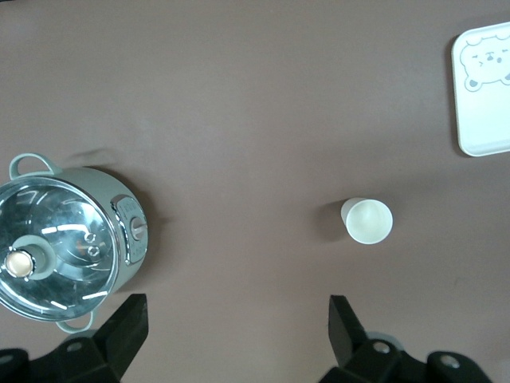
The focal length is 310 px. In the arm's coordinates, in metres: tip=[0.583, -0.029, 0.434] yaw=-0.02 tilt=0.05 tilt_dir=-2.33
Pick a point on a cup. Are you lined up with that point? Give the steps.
Cup: at (367, 219)
Where the gripper would land: (260, 198)
Error right in the image ≈ 0.192 m
Error up in the image ≈ -0.030 m
Image right, in the arm's axes = (cos(yaw), sin(yaw)) = (cos(-0.02), sin(-0.02)) = (1.000, -0.020)
Image up, in the arm's axes = (-sin(yaw), cos(yaw)) = (0.020, 1.000)
Move = error right · image right + error up · image up = 0.192 · (1.000, -0.020) + (-0.030) · (0.020, 1.000) = (0.191, -0.034) m
New position = tip + move = (0.583, -0.029) + (0.191, -0.034) = (0.774, -0.063) m
Length of the move = √(0.191² + (-0.034)²) = 0.194 m
Lined up (within 0.02 m)? 0.194 ≥ 0.02, so no
